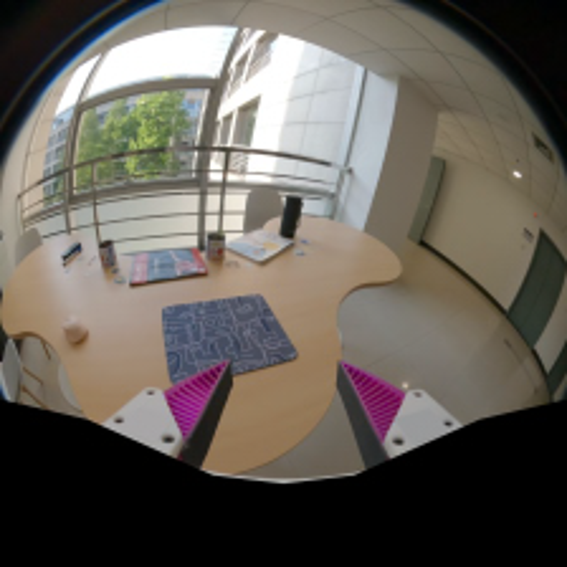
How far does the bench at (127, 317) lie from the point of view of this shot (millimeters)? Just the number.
484
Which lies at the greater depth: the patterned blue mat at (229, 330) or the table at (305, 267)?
table
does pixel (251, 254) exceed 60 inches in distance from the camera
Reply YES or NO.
NO
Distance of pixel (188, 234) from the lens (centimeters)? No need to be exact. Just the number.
205
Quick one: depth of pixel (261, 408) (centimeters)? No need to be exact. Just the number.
38
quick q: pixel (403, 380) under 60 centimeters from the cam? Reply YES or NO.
NO
